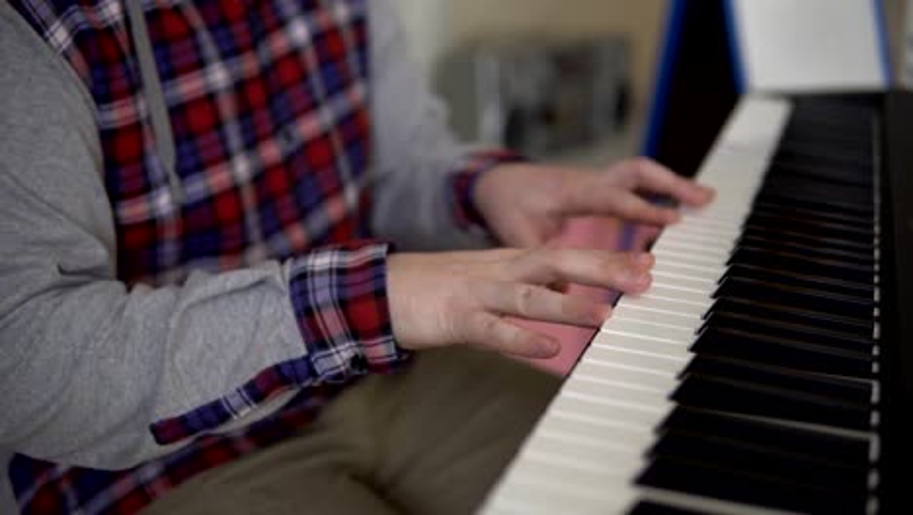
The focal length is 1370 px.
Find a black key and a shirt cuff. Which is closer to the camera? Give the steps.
Black key: at (757, 461), depth ≈ 59.0 cm
Shirt cuff: at (324, 332), depth ≈ 73.0 cm
Comparison: 59.0 < 73.0
Closer: black key
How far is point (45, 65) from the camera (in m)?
0.75
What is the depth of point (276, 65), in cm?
93.4
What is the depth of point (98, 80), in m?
0.79
